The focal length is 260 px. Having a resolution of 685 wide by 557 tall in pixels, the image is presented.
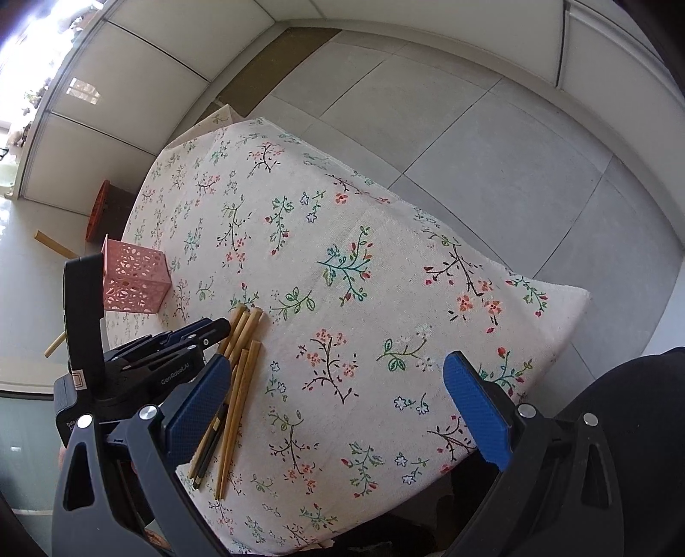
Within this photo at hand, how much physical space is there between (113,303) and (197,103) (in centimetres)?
104.5

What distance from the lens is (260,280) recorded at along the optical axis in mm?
229

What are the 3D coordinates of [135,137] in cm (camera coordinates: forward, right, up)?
(73.5, -85.2, 61.5)

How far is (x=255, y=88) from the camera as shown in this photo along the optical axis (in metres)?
0.741

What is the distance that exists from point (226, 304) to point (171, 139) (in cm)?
111.3

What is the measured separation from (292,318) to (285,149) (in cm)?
17.7

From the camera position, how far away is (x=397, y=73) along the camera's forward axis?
48.9 cm

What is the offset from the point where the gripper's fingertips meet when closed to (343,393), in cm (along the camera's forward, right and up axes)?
(5.1, 0.3, -4.3)

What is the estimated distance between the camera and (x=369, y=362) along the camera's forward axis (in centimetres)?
17.4

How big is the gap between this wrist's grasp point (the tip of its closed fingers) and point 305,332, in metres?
0.076

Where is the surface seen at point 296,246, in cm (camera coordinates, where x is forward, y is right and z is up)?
(21.4, -3.4, 3.0)

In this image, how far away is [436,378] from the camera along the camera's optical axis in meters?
0.152

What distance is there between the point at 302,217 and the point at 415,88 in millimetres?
506

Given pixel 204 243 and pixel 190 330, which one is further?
pixel 204 243

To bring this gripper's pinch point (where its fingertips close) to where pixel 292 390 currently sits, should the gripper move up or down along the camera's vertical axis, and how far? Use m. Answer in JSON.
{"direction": "down", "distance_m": 0.051}

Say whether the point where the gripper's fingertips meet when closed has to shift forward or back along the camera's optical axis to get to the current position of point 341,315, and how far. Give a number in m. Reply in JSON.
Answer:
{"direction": "forward", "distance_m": 0.060}

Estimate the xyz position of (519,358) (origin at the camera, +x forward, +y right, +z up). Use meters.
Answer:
(0.129, 0.111, -0.046)

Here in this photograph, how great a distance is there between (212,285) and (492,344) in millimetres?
261

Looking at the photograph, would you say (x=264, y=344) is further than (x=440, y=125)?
No

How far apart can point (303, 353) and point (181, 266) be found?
21.8 centimetres

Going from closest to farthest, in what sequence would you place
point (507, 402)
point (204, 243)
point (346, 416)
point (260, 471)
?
point (507, 402)
point (346, 416)
point (260, 471)
point (204, 243)

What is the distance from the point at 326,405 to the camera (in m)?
0.185

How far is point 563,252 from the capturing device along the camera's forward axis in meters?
0.315

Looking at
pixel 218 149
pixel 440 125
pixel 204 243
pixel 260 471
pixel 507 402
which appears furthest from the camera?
pixel 440 125

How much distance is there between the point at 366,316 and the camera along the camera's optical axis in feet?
0.590

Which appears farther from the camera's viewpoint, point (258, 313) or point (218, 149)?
point (218, 149)

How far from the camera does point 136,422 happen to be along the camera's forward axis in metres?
0.055
